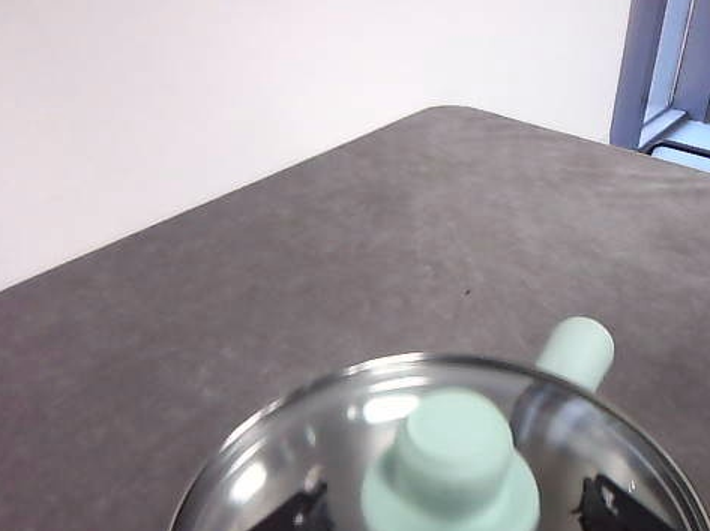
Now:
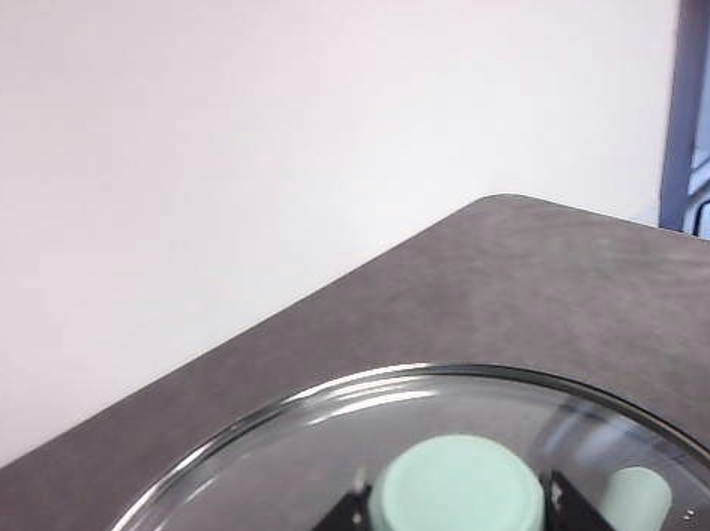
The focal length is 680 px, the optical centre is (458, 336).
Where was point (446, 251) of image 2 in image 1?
[389, 155]
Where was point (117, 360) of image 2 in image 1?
[20, 235]
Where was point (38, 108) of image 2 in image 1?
out of view
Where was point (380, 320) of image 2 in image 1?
[315, 215]
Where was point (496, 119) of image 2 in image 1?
[446, 22]
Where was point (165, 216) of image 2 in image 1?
[75, 77]
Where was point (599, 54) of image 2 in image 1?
out of view
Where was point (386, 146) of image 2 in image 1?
[327, 33]
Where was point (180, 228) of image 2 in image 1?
[93, 93]
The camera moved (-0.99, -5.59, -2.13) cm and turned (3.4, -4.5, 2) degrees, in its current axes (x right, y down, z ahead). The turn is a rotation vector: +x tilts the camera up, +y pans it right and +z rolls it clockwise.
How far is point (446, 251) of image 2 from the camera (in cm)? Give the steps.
Match in image 1: (389, 155)
Lens distortion: small
Corrected for the turn = (389, 155) rotated by (-3.4, 4.5, -2) degrees = (438, 200)
Shift in y = 200 - 251 = -51 px
Pixels from centre = 200 - 336 = -136 px
Depth = (focal length * move down - pixels from centre * move ahead) / shift = (680 * (-5.59) - (-136) * (-2.13)) / (-51) = (-3801.2 - 289.68) / (-51) = -4090.88 / (-51) = 80.2 cm
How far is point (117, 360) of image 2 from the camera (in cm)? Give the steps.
Match in image 1: (20, 235)
Lens distortion: small
Corrected for the turn = (20, 235) rotated by (-3.4, 4.5, -2) degrees = (92, 293)
Shift in y = 293 - 360 = -67 px
Pixels from centre = 293 - 336 = -43 px
Depth = (focal length * move down - pixels from centre * move ahead) / shift = (680 * (-5.59) - (-43) * (-2.13)) / (-67) = (-3801.2 - 91.59) / (-67) = -3892.79 / (-67) = 58.1 cm
